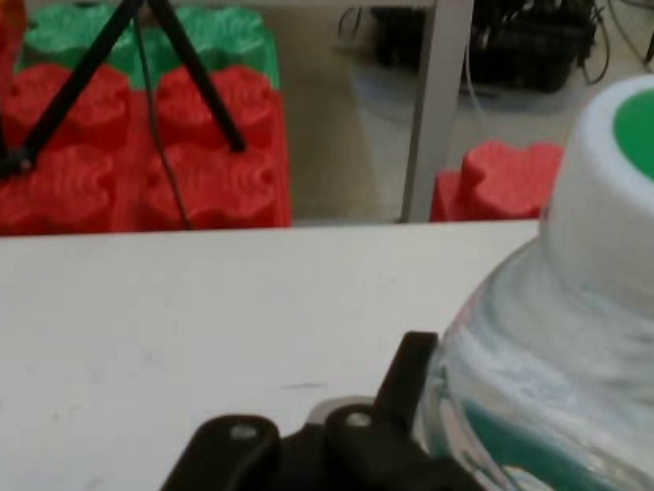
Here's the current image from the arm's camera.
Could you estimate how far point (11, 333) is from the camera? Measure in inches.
25.5 in

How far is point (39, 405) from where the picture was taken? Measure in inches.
23.7 in

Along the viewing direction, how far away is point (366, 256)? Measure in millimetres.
724 mm

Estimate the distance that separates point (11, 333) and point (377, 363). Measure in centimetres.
24.4 cm

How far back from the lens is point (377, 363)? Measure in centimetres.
63.9 cm

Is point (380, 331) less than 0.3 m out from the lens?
No

